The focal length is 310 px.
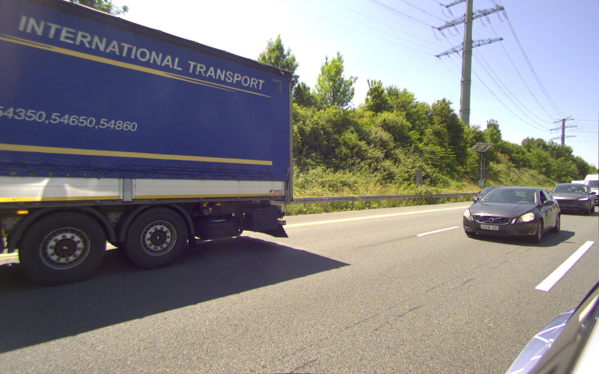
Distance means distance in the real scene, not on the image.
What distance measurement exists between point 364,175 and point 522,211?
1667 centimetres

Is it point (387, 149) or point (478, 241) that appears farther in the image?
point (387, 149)

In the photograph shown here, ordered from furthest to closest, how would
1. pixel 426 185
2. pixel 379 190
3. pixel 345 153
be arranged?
pixel 426 185 > pixel 345 153 > pixel 379 190

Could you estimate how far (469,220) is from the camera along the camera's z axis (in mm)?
8875

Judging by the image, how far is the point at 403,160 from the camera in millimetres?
30222

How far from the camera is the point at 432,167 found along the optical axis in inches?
1371

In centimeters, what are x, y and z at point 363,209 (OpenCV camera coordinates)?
(396, 146, 1793)

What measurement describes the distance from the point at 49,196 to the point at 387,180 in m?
24.1

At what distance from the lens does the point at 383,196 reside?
20881 millimetres

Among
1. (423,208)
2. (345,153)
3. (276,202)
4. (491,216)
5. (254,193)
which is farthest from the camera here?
(345,153)

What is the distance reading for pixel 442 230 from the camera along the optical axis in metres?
9.94

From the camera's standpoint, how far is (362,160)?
2710cm

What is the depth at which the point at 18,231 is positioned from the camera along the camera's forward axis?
5336 millimetres

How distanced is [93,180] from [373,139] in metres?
27.4

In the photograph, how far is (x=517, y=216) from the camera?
7.92 m

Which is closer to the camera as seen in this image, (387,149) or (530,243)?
(530,243)

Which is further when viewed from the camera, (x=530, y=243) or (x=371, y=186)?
(x=371, y=186)

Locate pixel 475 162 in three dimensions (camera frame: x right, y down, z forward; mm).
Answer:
(24379, -2725, 41820)

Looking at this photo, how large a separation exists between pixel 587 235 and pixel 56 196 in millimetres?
12981

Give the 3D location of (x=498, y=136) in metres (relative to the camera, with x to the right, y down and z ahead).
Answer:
(42.32, -9.54, 64.76)

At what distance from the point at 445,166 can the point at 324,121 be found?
18719 mm

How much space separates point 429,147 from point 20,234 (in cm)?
3720

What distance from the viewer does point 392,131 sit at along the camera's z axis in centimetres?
3501
